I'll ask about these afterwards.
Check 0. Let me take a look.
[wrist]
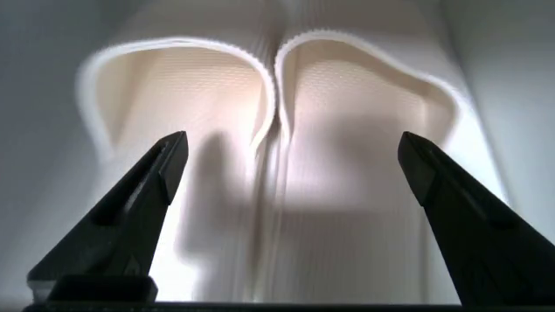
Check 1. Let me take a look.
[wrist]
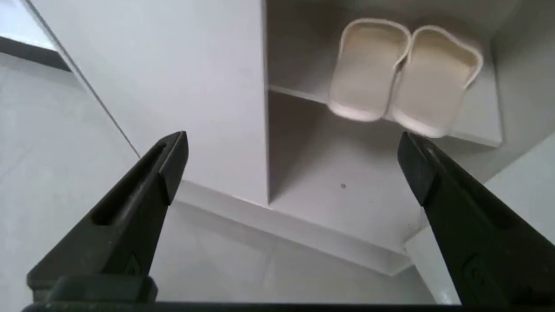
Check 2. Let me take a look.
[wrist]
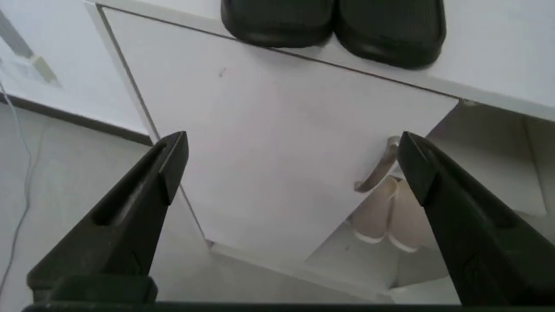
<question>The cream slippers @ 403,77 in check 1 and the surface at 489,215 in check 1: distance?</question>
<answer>approx. 31.9 cm</answer>
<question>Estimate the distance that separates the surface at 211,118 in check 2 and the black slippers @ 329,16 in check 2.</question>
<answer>approx. 14.8 cm</answer>
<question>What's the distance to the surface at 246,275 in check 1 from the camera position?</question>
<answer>approx. 60.7 cm</answer>
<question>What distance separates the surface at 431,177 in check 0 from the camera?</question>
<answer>approx. 10.0 cm</answer>
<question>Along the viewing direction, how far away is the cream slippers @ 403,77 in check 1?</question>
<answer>approx. 36.3 cm</answer>
